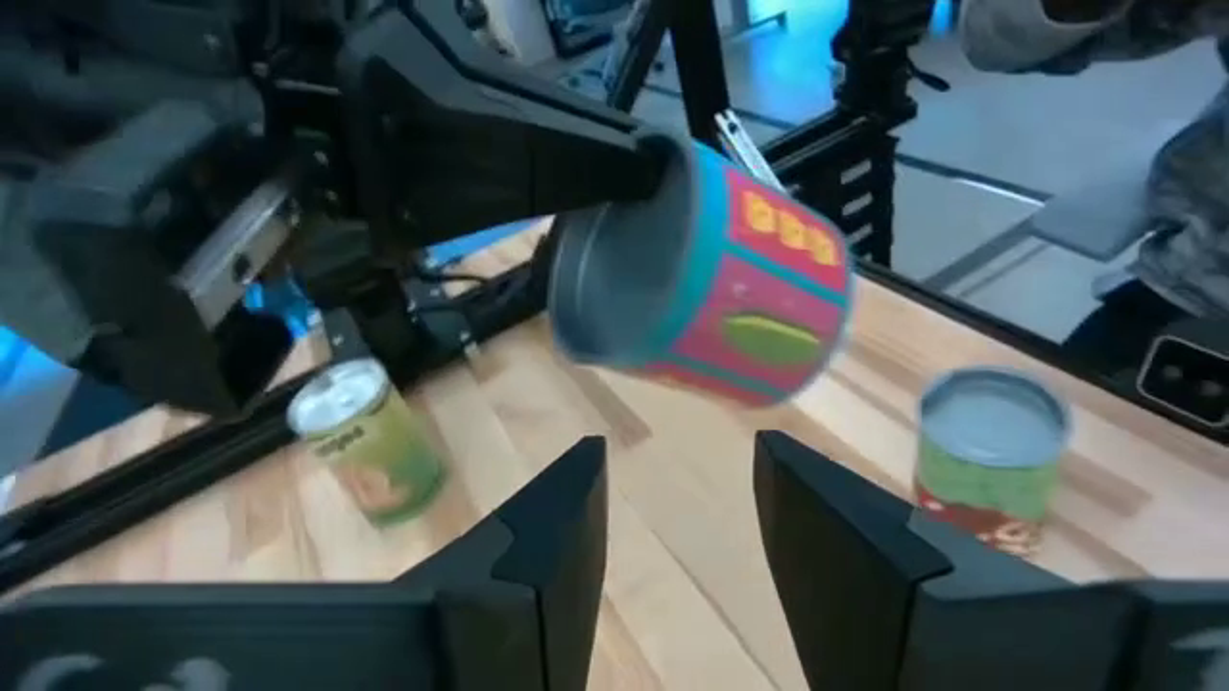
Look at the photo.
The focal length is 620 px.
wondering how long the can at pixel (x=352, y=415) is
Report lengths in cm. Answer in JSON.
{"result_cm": 11.6}
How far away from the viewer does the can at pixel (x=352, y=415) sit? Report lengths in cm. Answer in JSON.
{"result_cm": 39.0}
